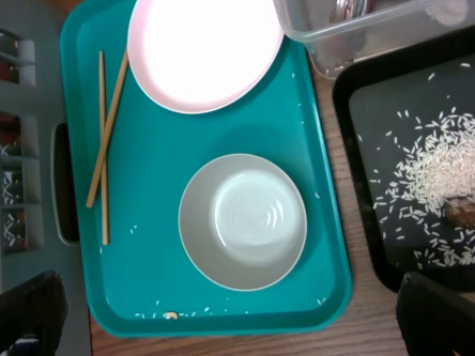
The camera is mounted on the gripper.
For alignment with the black tray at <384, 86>, how should the TCP move across and up or down in its own frame? Answer in m. Use a full sentence. -> To point right at the black tray, I need to shift 0.135 metres right and 0.006 metres up.
Does the TCP fall short of the black tray after 0.1 metres along its heading? (yes/no) -> yes
How far do I need to slide sideways to line up with the white bowl at <241, 212>? Answer in m. Use a full sentence. -> The off-center distance of the white bowl at <241, 212> from the gripper centerline is 0.010 metres right.
Give the along-axis distance from the fingertip plane to the white bowl at <241, 212>. Answer in m. Use a full sentence. -> Looking down the gripper's axis, the fingertips are behind the white bowl at <241, 212> by 0.224 metres.
